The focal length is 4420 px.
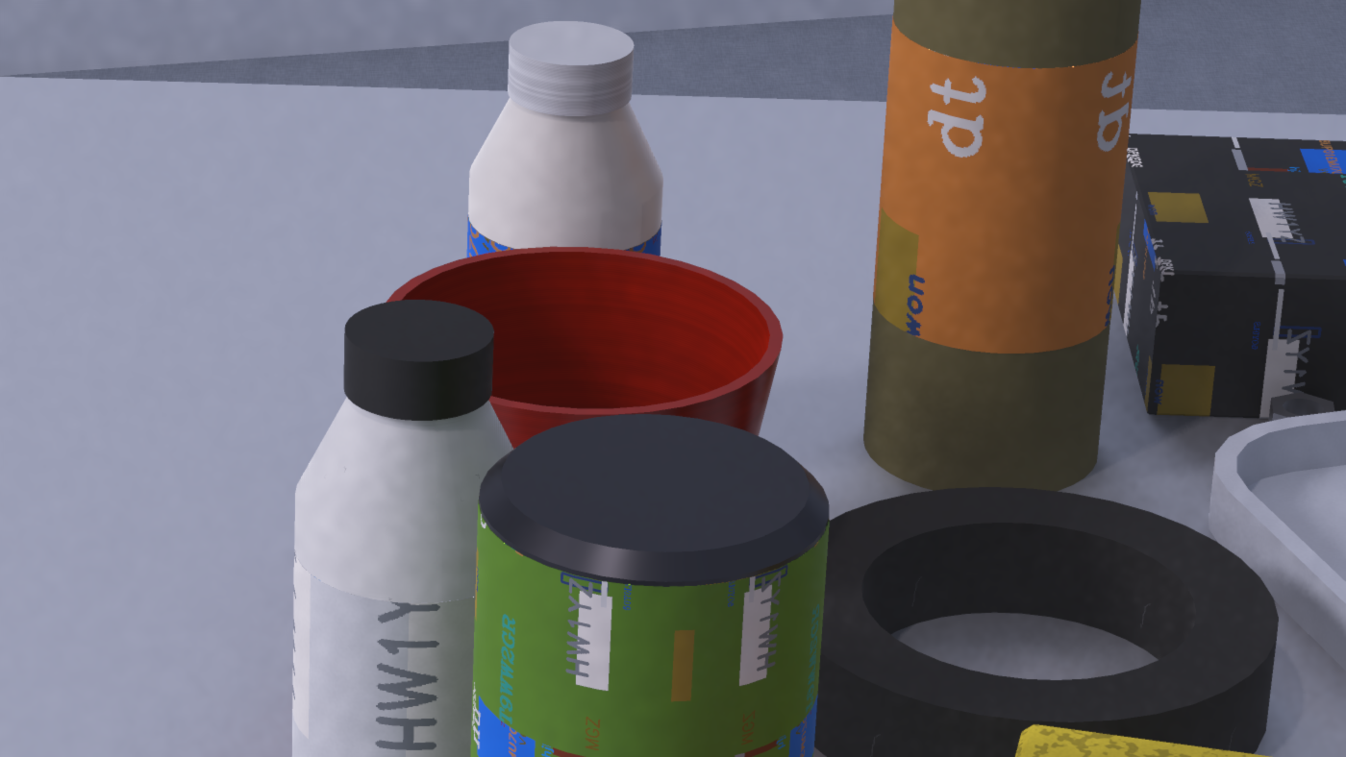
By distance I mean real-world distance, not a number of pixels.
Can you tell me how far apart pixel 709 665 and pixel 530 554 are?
3.9cm

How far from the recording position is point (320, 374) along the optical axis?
3.778 feet

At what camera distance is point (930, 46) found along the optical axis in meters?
1.063

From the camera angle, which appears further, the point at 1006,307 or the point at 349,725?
the point at 1006,307

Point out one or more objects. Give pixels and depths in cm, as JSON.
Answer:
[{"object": "bottle", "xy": [394, 538], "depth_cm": 88.2}]

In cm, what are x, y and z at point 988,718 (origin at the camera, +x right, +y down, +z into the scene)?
(6.8, 7.3, 95.4)

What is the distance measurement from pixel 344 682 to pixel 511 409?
88 mm

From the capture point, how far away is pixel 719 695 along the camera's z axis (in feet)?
2.672

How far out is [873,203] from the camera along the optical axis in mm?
1273

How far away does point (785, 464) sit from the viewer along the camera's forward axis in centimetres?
83.8

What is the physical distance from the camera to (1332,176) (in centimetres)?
119.8

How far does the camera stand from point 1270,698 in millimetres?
1016

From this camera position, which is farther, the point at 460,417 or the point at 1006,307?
the point at 1006,307

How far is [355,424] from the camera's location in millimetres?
887

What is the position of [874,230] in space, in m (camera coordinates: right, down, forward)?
(0.057, -0.042, 1.255)

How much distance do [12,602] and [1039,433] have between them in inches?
10.12

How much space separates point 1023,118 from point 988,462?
3.63 inches

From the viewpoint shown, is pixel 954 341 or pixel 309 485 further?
pixel 954 341
